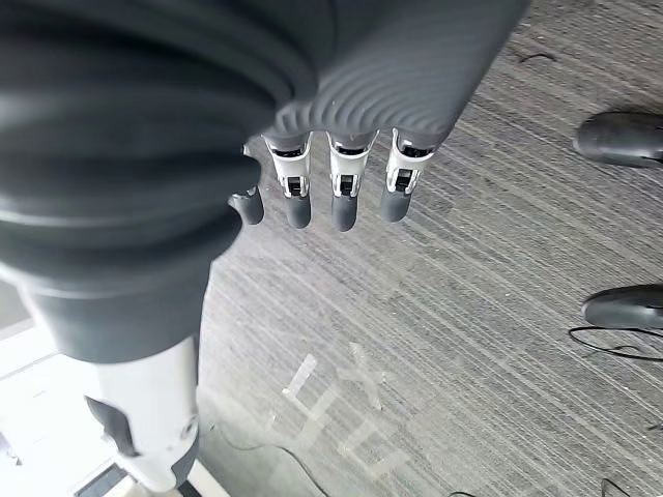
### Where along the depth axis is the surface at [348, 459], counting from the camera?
118.0 cm

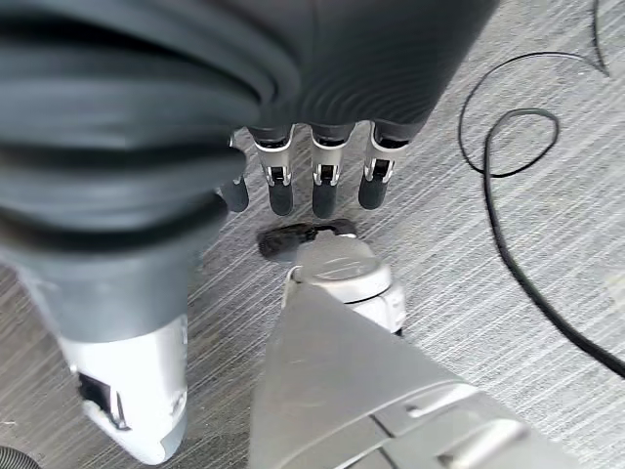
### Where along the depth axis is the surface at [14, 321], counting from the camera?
63.3 cm

